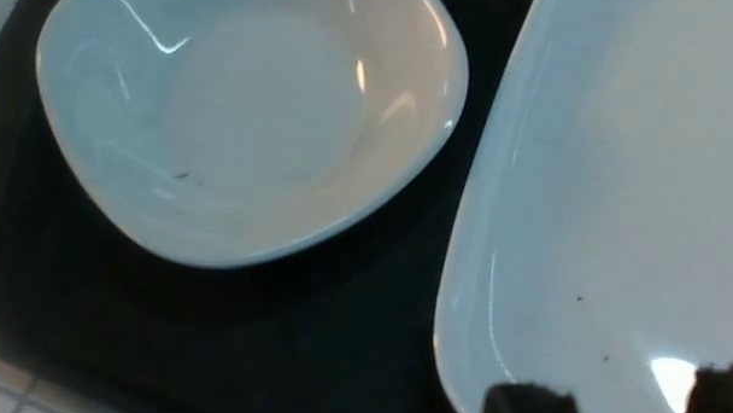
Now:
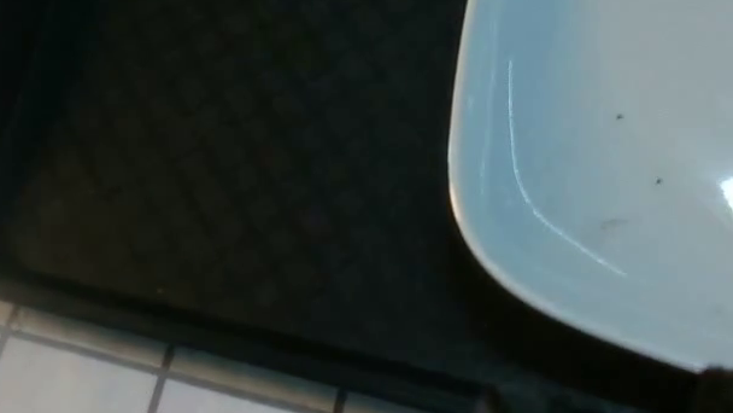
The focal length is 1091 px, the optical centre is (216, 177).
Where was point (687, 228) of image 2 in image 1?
[625, 402]
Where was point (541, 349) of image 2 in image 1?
out of view
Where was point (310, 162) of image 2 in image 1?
[313, 293]
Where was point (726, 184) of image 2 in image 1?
[660, 369]
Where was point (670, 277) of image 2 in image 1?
out of view
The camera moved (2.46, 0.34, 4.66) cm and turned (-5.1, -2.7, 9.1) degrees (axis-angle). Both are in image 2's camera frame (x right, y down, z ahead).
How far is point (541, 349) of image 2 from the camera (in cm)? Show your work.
Same point in image 1: out of view, so can't triangulate
Depth ≈ 26.9 cm
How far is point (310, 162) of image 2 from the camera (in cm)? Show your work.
Same point in image 1: (313, 293)
Lens distortion: small
With the camera's turn undone = (313, 293) rotated by (5.1, 2.7, -9.1) degrees = (374, 175)
Disparity in x = 374 − 310 = 64 px
Pixels from centre = 374 − 216 = 158 px
Depth = (focal length × move right − pixels from centre × move ahead) ÷ disparity = (1091 × 2.46 − 158 × 4.66) ÷ 64 = (2683.86 − 736.28) ÷ 64 = 1947.58 ÷ 64 = 30.4 cm
